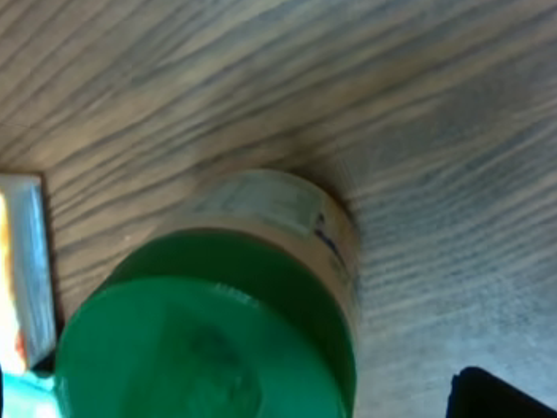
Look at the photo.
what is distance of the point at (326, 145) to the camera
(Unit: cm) 17
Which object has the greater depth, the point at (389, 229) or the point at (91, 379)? point at (389, 229)
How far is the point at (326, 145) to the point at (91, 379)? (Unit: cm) 10
